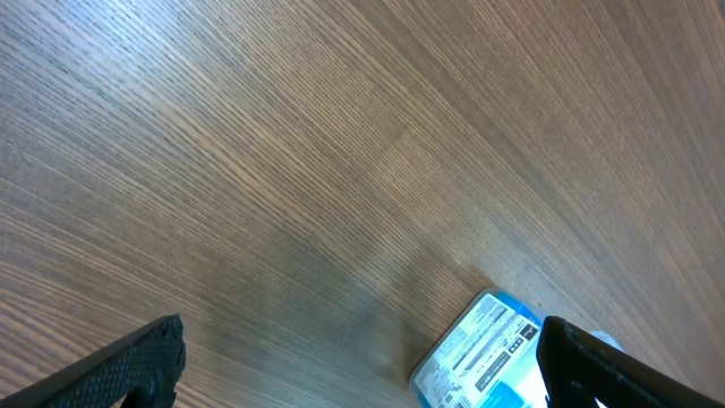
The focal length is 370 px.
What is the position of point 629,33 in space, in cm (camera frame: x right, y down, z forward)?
(21.3, -13.8, 29.2)

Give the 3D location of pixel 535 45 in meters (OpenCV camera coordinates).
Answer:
(0.124, -0.115, 0.265)

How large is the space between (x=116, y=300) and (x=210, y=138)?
107 mm

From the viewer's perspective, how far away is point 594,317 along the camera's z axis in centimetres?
35.7

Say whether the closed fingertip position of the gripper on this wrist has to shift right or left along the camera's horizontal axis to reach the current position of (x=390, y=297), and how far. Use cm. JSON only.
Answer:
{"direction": "right", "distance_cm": 2.1}

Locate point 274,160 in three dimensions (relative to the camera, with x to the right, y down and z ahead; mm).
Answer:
(-53, -27, 221)

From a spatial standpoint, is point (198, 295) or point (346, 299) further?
point (346, 299)

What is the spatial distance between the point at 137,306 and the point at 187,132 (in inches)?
4.17

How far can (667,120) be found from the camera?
0.330 meters

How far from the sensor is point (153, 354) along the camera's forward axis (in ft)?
0.269

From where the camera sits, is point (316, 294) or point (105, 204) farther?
point (316, 294)

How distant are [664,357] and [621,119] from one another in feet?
0.975

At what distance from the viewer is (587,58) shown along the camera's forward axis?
11.16 inches

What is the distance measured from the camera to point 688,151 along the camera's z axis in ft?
1.145

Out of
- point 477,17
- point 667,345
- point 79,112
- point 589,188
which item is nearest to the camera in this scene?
point 79,112

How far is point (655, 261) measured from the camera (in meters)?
0.370

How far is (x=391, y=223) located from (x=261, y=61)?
13.2cm

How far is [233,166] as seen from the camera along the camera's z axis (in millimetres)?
214

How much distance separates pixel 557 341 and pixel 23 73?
243 millimetres

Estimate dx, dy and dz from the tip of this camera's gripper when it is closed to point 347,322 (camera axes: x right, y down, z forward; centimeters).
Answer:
(-1.1, 5.0, 16.7)

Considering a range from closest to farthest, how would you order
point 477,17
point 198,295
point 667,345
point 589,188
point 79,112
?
point 79,112
point 198,295
point 477,17
point 589,188
point 667,345

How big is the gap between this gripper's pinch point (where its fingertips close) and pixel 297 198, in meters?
0.146

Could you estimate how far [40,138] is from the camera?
18.0 centimetres

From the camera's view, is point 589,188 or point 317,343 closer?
point 317,343

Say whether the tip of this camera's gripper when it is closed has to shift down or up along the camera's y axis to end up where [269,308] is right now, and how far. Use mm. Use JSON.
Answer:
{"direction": "down", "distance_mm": 34}

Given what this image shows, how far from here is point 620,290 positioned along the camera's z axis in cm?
36.1

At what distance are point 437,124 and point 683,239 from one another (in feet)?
1.057
